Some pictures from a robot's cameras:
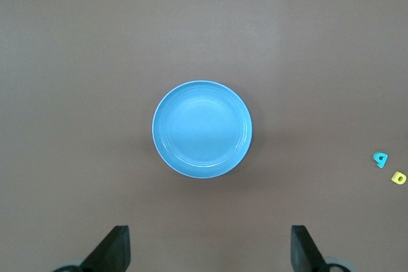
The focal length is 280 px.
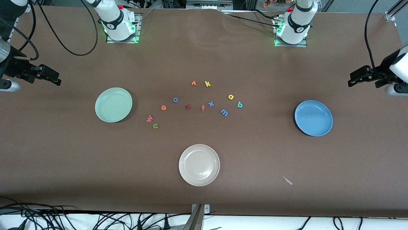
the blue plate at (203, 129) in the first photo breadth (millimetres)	197
